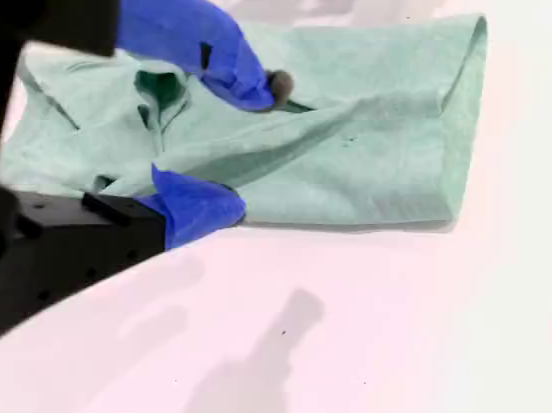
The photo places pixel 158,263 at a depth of twenty-three centimetres.
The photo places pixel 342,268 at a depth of nineteen centimetres.
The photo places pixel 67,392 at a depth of twenty-one centimetres.
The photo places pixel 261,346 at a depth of nineteen centimetres.
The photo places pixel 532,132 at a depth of nineteen centimetres.
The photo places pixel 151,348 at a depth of twenty centimetres.
